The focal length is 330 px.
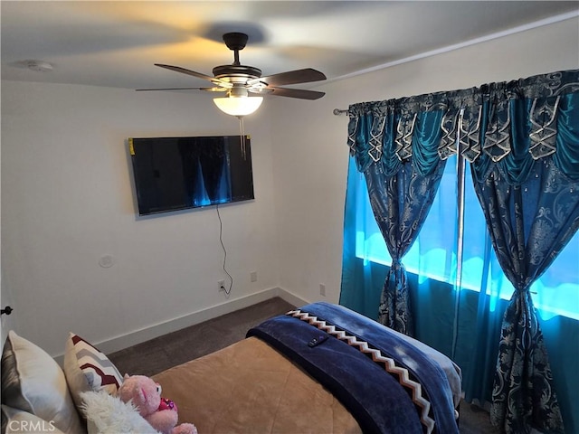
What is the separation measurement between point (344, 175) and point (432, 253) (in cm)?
104

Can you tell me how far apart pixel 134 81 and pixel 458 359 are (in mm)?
3241

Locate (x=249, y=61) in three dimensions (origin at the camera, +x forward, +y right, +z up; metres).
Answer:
(2.25, -0.27, 1.05)

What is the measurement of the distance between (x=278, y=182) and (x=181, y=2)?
103 inches

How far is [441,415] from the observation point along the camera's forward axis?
1.58 meters

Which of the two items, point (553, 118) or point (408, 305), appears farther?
point (408, 305)

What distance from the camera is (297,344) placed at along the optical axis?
1.88 meters

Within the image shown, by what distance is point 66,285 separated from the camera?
2.84 m

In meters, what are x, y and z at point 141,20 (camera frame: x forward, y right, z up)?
(1.46, -0.65, 0.86)

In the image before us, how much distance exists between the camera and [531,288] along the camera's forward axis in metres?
1.98

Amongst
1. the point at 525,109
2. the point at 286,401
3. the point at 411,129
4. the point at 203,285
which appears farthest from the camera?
the point at 203,285

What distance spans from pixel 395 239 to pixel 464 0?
1645 mm

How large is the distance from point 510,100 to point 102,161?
3.04m

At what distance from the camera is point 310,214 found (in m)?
3.52

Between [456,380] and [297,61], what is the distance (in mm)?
2159

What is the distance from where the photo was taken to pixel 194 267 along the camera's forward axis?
3.49 metres

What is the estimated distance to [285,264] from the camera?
4.04m

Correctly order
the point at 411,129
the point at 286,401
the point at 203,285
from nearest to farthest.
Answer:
the point at 286,401 < the point at 411,129 < the point at 203,285

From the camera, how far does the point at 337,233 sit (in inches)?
128

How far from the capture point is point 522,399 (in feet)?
6.56

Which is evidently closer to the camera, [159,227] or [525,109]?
[525,109]

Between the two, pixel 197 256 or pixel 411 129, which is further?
pixel 197 256

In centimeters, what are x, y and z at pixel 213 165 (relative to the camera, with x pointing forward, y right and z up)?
(338, -78, 53)
